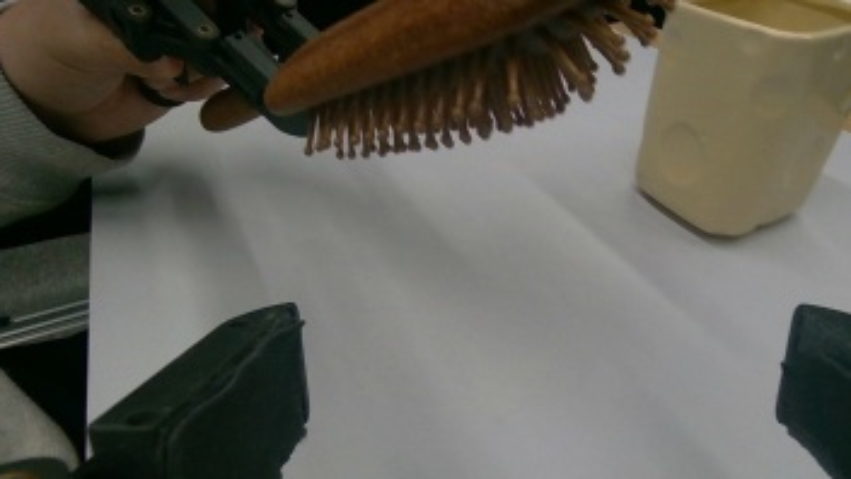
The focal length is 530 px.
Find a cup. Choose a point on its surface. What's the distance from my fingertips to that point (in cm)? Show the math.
Where the fingertips would meet: at (538, 320), depth: about 11.2 cm
Cup: at (767, 61), depth: about 22.5 cm
Forward = object depth - fingertip depth = 22.5 - 11.2 = 11.3 cm
Right of the fingertips: about 10.8 cm
Down from the fingertips: about -10.5 cm
Total distance = sqrt(forward^2 + right^2 + down^2) = sqrt(11.3^2 + 10.8^2 + (-10.5)^2) = 18.8 cm
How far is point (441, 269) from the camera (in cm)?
27.3
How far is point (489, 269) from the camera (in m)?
0.27
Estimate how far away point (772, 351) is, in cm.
23.6
